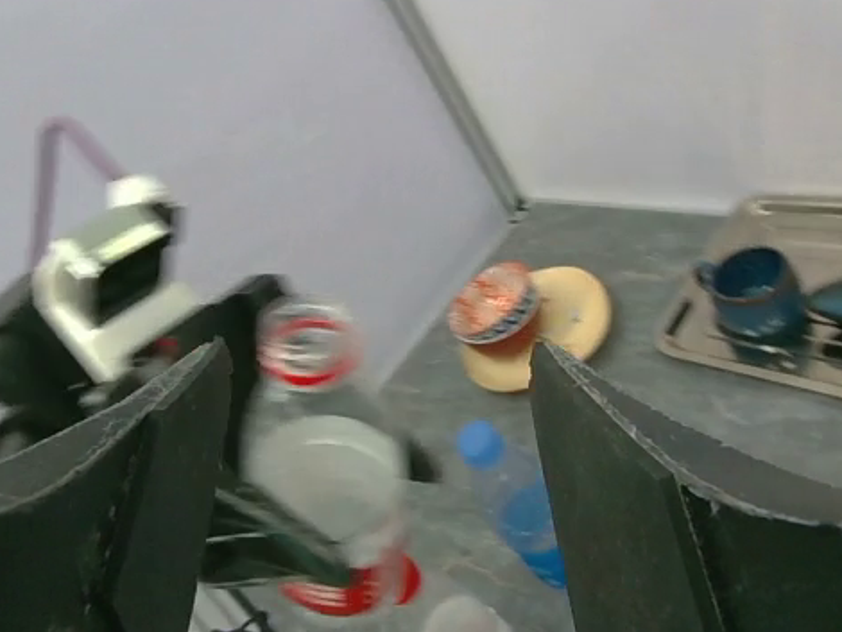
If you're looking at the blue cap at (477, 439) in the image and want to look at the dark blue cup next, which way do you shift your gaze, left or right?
right

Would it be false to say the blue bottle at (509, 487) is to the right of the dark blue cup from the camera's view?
yes

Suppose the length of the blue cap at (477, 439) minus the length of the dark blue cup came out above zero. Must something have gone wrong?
yes

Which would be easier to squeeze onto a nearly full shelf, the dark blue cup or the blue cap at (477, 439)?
the blue cap

